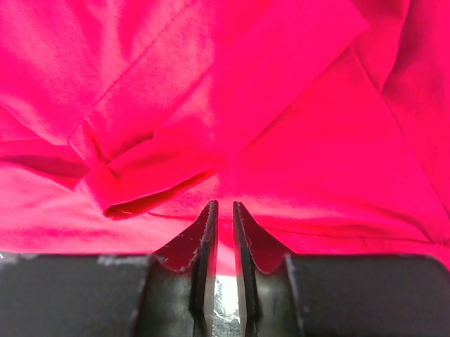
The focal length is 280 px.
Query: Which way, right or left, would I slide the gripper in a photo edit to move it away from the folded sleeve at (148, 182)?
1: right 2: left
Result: 1: right
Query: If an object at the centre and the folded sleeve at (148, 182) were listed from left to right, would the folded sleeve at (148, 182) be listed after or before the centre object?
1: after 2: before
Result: 2: before
